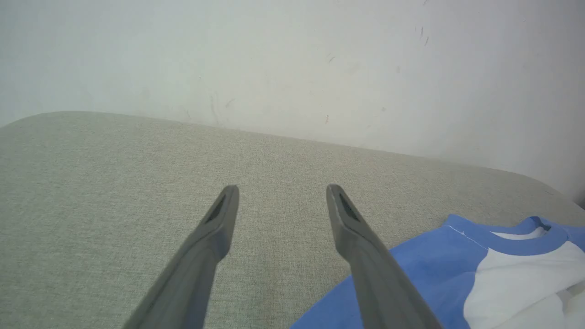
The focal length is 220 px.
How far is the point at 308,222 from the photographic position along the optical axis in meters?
0.235

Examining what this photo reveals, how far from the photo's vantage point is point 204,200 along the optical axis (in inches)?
9.28

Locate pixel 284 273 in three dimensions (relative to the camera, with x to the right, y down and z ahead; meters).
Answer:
(-0.006, 0.083, 0.188)

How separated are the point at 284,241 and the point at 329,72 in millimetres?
395

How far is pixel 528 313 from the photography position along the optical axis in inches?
6.81

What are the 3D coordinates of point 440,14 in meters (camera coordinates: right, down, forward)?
(0.287, -0.310, 0.412)

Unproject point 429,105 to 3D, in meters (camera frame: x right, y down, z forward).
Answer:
(0.329, -0.166, 0.525)

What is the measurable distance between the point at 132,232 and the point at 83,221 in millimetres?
47

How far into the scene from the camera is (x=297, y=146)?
38.7 cm

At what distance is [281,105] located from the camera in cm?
51.9

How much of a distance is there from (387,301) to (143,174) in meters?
0.278

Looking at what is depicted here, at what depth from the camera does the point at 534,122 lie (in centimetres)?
55.9

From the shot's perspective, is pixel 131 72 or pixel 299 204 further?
pixel 131 72

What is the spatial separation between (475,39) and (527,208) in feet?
1.138

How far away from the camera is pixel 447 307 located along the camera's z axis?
17.4 cm

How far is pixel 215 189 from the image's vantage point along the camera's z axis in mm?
252

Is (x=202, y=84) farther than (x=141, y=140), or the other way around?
(x=202, y=84)

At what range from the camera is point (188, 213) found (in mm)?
219

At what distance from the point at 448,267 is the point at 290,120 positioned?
1.405 feet

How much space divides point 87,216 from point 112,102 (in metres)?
0.434

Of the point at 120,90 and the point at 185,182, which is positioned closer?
the point at 185,182

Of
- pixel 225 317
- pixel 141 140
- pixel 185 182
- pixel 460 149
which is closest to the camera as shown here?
pixel 225 317

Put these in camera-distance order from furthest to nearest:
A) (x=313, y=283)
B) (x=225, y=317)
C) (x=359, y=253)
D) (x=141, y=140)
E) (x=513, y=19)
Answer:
(x=513, y=19) > (x=141, y=140) > (x=313, y=283) > (x=225, y=317) > (x=359, y=253)
